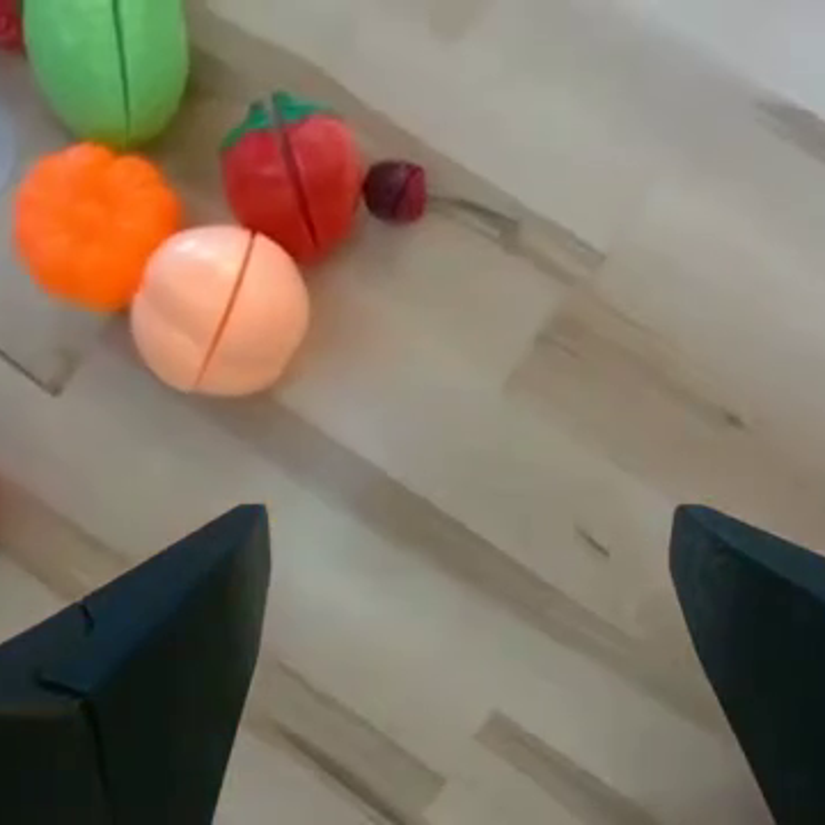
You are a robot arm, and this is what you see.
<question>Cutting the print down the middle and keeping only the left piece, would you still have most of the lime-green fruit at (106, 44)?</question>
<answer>Yes</answer>
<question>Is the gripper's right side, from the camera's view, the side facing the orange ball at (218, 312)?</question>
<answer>No</answer>
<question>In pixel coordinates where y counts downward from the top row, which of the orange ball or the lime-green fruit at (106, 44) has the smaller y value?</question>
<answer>The lime-green fruit</answer>
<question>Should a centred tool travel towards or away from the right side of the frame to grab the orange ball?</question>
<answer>Away from</answer>
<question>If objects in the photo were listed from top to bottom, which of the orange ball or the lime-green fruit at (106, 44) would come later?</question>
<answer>The orange ball</answer>
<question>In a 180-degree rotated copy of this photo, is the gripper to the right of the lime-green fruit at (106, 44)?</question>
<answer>No</answer>
